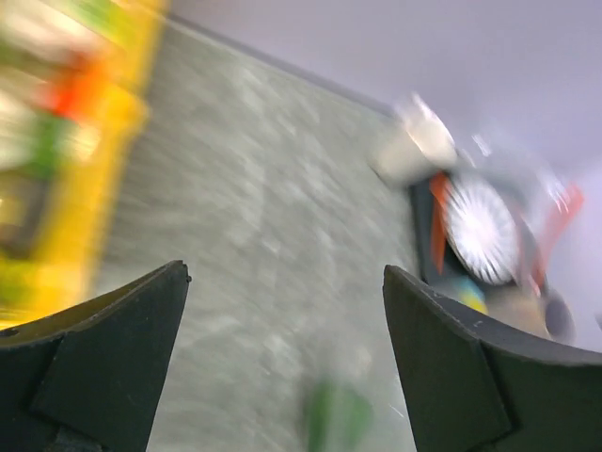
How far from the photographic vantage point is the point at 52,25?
36.8 cm

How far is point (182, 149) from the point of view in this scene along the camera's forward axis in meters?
0.492

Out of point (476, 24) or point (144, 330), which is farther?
point (476, 24)

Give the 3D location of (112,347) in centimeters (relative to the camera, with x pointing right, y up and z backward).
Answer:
(-4.6, -3.0, -9.0)

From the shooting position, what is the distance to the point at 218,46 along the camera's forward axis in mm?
563

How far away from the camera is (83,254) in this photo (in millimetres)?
198

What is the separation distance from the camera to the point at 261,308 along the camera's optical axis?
0.485 meters

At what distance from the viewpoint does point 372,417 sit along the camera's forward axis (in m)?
0.517

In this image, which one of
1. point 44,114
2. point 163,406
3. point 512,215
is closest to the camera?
point 44,114

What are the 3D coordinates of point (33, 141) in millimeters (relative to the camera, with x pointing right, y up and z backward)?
(-254, 82, -346)

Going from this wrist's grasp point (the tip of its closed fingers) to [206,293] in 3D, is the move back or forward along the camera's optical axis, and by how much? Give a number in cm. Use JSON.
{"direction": "forward", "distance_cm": 30.8}

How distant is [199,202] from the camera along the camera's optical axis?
19.04 inches

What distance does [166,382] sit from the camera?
0.410 meters

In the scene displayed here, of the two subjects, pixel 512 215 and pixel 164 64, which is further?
pixel 512 215

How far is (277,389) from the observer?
0.466 m

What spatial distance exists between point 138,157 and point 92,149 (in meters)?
0.249

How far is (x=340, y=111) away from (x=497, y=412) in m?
0.626

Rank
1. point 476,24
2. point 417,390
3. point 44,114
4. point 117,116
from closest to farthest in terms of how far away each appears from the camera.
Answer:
point 417,390
point 117,116
point 44,114
point 476,24

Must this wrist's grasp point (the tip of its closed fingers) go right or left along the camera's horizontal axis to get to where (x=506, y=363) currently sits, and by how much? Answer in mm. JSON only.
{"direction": "right", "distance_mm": 40}

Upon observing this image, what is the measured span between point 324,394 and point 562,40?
0.585m

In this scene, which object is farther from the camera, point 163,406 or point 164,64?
point 164,64

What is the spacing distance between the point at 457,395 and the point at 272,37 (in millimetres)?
587

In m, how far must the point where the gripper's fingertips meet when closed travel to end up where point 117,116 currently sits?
0.154

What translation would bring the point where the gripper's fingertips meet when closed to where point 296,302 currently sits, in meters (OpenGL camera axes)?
(0.002, -0.085, -0.361)

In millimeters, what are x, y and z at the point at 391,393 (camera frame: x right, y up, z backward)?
(136, -244, -542)

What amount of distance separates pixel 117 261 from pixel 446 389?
414 mm

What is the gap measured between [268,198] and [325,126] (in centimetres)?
17.7
